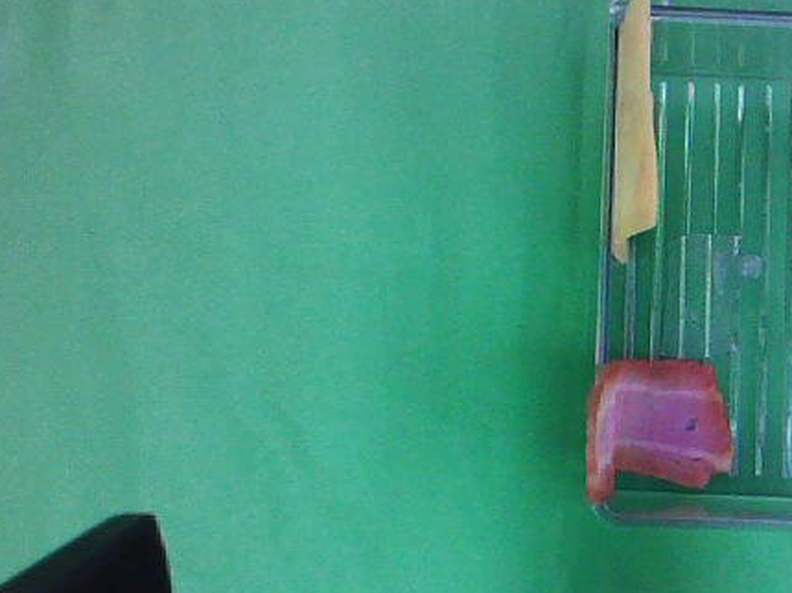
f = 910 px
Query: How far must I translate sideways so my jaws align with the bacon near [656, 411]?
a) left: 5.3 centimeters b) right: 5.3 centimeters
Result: b
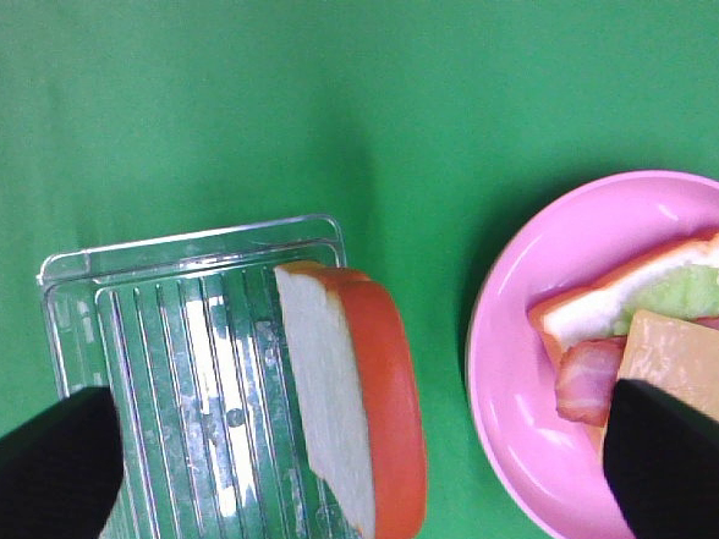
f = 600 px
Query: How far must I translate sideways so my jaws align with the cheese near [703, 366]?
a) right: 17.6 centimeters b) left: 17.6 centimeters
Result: a
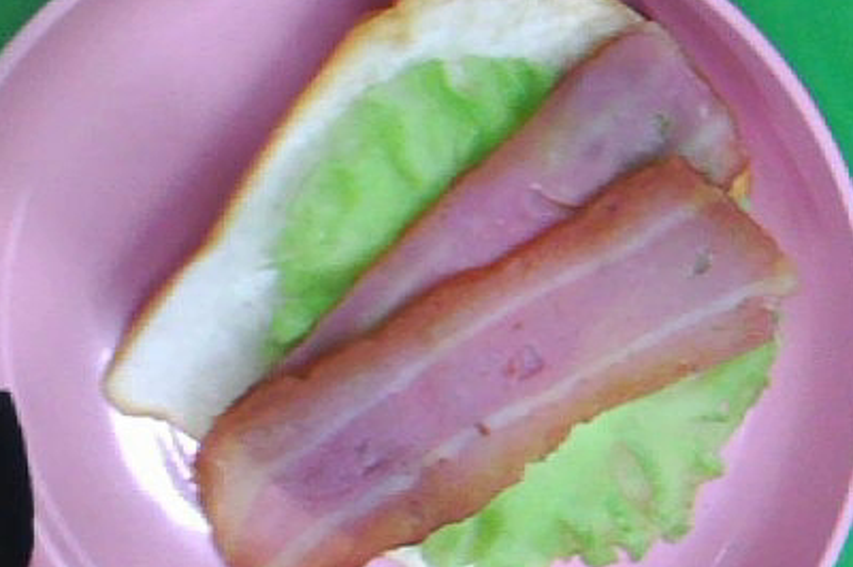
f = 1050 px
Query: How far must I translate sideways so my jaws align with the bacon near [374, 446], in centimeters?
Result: Left: 1.5 centimeters.
